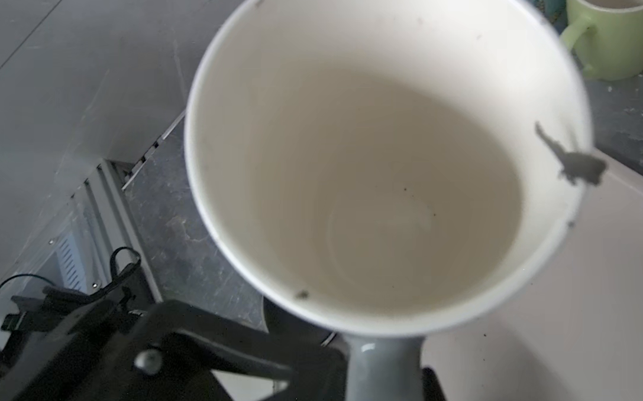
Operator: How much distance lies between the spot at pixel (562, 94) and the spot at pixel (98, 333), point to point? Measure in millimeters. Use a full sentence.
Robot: The direct distance between the spot at pixel (562, 94) and the spot at pixel (98, 333) works out to 157 millimeters.
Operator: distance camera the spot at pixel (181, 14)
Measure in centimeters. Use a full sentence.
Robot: The z-distance from the camera to the spot at pixel (181, 14) is 63.4 centimeters.
